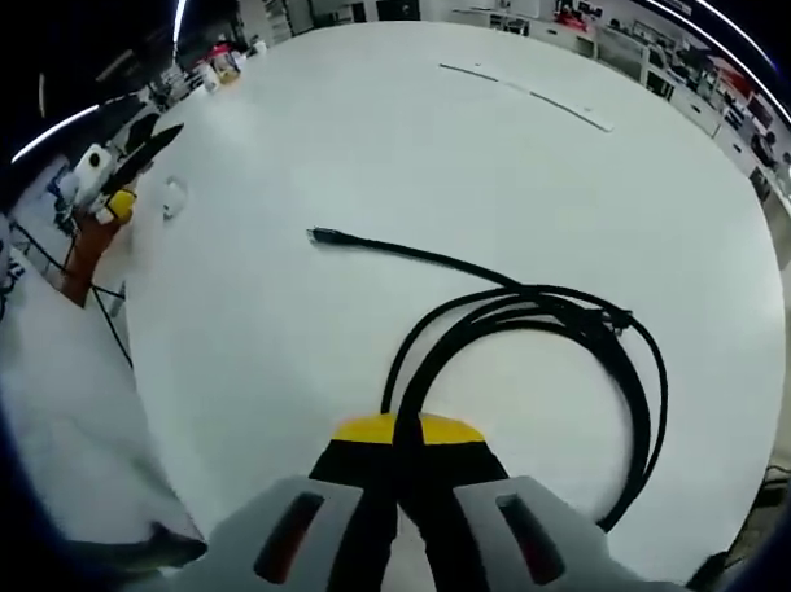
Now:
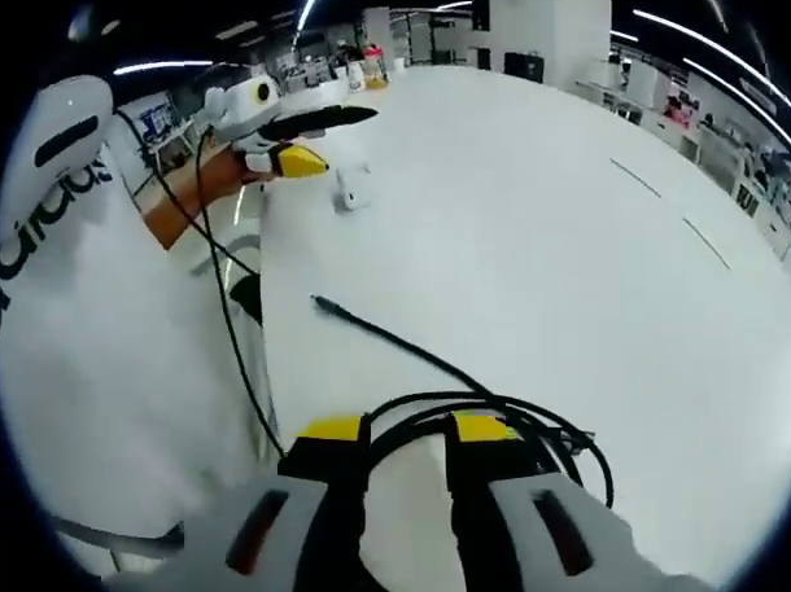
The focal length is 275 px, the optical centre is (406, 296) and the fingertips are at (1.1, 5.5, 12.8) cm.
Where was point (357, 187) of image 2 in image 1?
[167, 197]
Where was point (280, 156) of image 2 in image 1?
[110, 205]
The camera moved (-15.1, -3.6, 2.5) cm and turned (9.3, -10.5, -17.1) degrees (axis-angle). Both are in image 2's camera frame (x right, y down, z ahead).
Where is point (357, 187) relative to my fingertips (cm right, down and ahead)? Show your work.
Same point in image 1: (167, 197)
Lens distortion: too large to triangulate
Depth by eye ≈ 26.6 cm
Right of the camera ≈ -5.1 cm
Down from the camera ≈ -11.3 cm
From the fingertips = (right, down, depth) − fingertips = (-5.1, -11.3, 26.6) − (1.1, 5.5, 12.8) = (-6.2, -16.8, 13.8) cm
Would the fingertips close on that exact spot? no
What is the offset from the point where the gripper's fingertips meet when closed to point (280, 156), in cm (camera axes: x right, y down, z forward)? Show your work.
Same point in image 1: (110, 205)
Lens distortion: too large to triangulate
Depth by eye ≈ 21.5 cm
Right of the camera ≈ -11.9 cm
Down from the camera ≈ -13.2 cm
From the fingertips = (right, down, depth) − fingertips = (-11.9, -13.2, 21.5) − (1.1, 5.5, 12.8) = (-13.0, -18.7, 8.7) cm
Would the fingertips close on that exact spot? no
